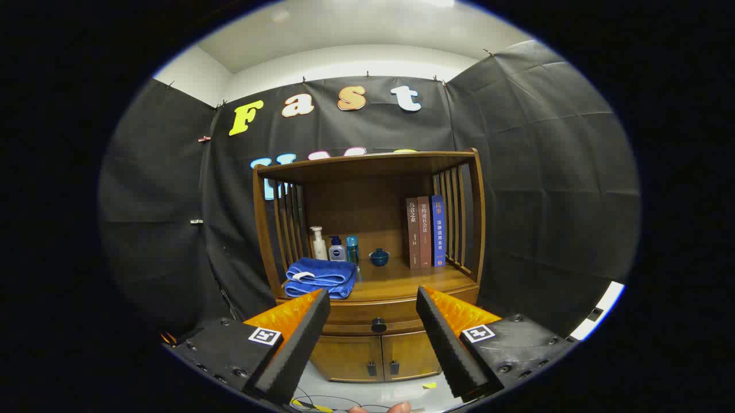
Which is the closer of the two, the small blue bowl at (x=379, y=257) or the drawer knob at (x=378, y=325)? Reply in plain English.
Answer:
The drawer knob, I think.
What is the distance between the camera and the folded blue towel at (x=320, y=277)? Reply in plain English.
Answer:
45.4 cm from the camera.
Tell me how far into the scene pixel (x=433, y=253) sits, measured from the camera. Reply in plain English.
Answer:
The camera is 59.4 cm from pixel (x=433, y=253).
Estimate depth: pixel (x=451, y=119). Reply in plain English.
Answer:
That's 112.5 cm.
